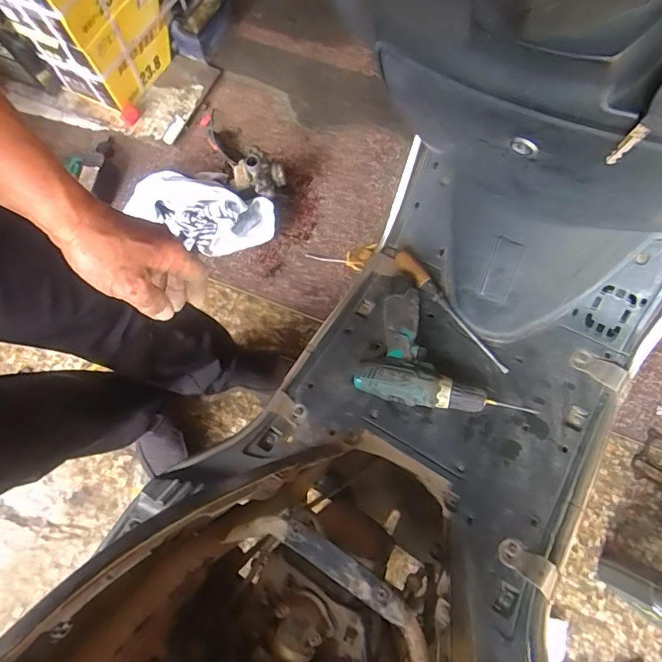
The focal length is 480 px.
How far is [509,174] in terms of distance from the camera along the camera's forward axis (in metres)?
0.43

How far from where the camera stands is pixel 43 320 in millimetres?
539

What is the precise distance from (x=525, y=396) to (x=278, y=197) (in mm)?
667

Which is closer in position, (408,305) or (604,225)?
(604,225)

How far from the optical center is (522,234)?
1.885 ft

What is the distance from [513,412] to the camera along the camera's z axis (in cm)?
69.3

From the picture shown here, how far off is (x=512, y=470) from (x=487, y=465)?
3.3 cm

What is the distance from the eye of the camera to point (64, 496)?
0.96 metres

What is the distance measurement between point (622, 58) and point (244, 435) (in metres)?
0.65

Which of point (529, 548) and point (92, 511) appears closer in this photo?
point (529, 548)

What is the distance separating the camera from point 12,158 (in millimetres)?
325

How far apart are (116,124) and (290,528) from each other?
1038mm

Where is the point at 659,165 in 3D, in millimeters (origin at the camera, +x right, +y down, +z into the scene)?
(228, -114, 315)

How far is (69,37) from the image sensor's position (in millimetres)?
925

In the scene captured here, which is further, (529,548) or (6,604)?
(6,604)

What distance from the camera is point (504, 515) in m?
0.64

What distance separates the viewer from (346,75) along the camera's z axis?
3.816 feet

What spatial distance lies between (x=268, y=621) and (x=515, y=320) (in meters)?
0.51

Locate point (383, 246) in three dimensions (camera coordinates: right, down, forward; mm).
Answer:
(93, -151, 840)

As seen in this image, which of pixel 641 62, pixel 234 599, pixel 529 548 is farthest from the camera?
pixel 234 599

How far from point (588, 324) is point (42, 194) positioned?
0.71m

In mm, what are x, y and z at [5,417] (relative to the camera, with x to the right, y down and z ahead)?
(-365, 96, 563)

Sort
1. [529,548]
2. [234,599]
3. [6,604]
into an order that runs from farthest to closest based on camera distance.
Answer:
[6,604] → [234,599] → [529,548]
